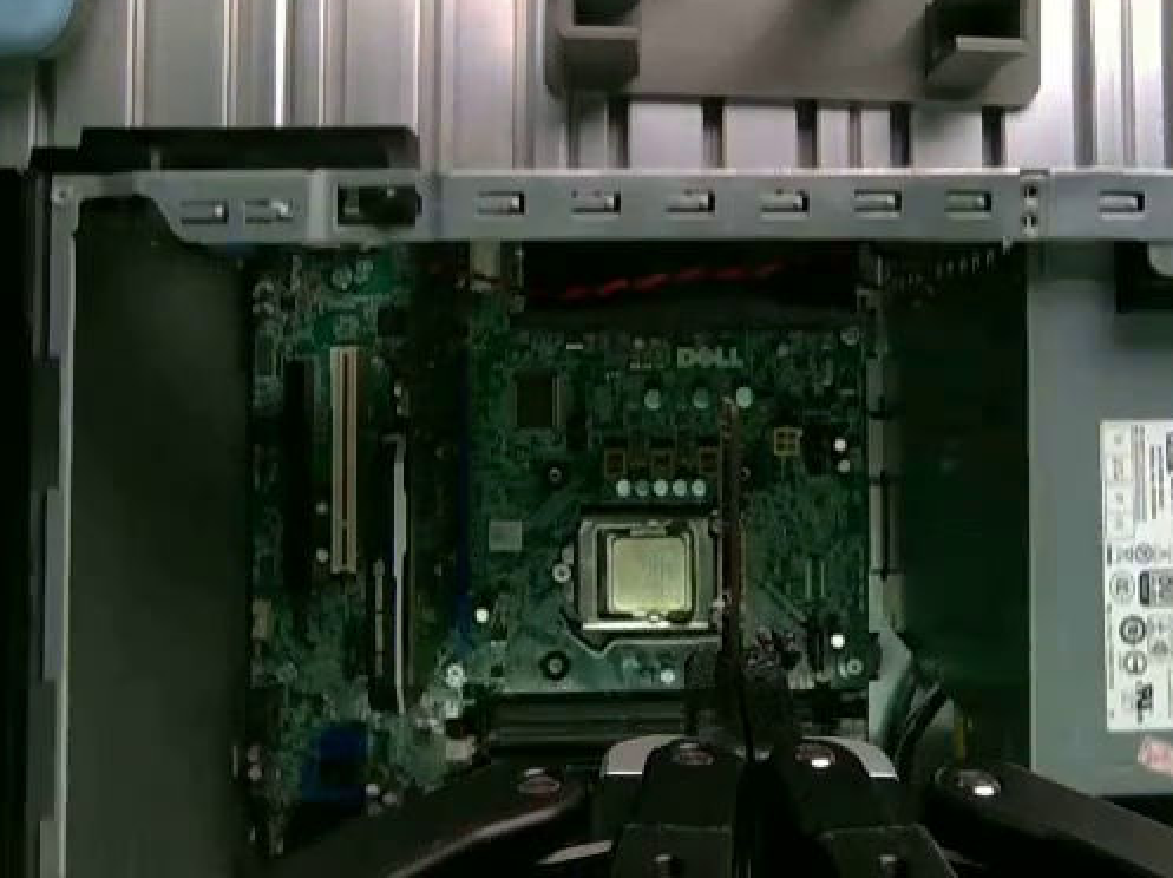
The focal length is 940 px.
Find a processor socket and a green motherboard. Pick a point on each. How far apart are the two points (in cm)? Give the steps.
Processor socket: at (645, 581), depth ≈ 36.6 cm
Green motherboard: at (487, 482), depth ≈ 37.1 cm
Difference across the image ≈ 7.3 cm
Depth difference = 37.1 - 36.6 = 0.5 cm
Straight-line distance = sqrt(difference across the image^2 + depth difference^2) = sqrt(7.3^2 + 0.5^2) = 7.3 cm
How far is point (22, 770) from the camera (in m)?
0.213
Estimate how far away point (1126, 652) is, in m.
0.234
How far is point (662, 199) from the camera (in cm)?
21.8
